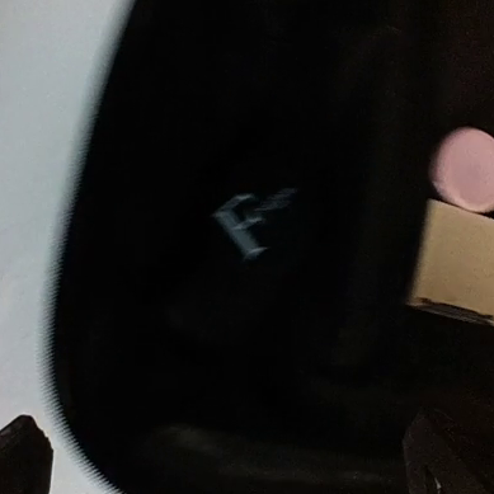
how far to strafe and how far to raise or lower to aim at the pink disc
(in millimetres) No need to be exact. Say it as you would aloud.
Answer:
Right one hundred fifty-five millimetres, then up ten millimetres
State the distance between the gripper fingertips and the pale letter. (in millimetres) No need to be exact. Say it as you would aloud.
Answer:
One hundred sixty-seven millimetres
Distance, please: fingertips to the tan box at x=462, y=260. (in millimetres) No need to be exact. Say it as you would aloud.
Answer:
Two hundred thirteen millimetres
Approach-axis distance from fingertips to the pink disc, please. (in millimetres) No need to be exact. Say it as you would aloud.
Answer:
One hundred seventy-seven millimetres
